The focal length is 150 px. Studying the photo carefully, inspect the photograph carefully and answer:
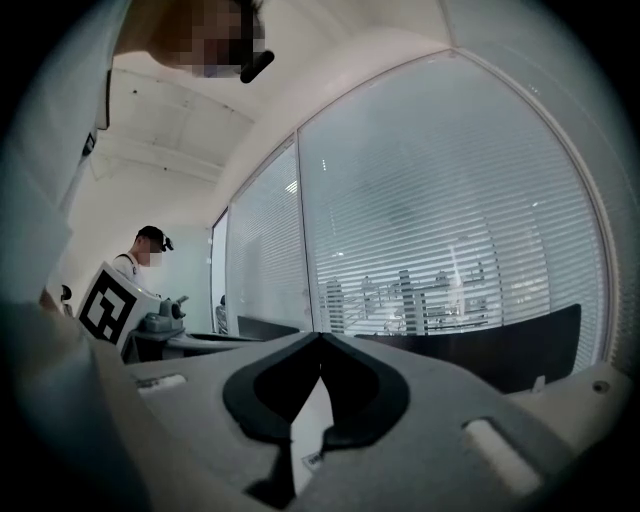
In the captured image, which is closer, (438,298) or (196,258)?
(438,298)

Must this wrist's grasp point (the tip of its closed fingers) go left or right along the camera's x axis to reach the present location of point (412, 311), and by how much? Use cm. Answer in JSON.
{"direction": "right", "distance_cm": 28.4}

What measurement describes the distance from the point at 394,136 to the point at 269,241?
85.0cm

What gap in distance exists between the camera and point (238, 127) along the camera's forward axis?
1.54 metres

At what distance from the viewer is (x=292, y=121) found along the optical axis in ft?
3.11

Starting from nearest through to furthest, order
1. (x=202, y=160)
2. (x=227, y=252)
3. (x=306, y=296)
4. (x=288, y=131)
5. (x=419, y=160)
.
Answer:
(x=419, y=160), (x=306, y=296), (x=288, y=131), (x=227, y=252), (x=202, y=160)

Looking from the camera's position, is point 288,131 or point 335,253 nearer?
point 335,253

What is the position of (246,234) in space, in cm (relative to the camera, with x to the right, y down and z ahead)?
(-60.6, -17.3, 113.5)

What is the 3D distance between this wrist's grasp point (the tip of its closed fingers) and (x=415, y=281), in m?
0.43

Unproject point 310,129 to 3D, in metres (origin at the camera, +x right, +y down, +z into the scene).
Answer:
(-0.073, -0.805, 0.796)

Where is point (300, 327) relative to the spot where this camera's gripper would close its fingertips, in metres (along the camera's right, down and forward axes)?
(-0.098, 0.297, 0.588)

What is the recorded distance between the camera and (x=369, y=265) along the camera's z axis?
518 mm

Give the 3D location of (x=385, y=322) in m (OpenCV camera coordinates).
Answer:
(0.211, 0.222, 0.459)

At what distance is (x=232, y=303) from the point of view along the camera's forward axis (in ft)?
3.99

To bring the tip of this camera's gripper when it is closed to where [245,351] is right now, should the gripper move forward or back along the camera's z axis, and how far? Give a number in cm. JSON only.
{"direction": "back", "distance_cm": 3.3}

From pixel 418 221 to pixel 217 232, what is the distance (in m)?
2.27

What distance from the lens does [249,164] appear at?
128.7cm

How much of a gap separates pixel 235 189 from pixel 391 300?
171.9cm

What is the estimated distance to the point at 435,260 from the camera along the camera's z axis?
0.38 metres

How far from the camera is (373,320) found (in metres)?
0.49

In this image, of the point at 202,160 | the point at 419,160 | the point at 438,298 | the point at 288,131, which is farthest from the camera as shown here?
the point at 202,160

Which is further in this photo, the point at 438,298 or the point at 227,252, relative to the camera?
the point at 227,252

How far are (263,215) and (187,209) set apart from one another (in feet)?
5.95

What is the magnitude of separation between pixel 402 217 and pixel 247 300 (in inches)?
43.54

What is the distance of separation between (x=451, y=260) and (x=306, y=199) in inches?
26.16

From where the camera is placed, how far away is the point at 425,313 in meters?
0.38

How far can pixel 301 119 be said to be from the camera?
856 mm
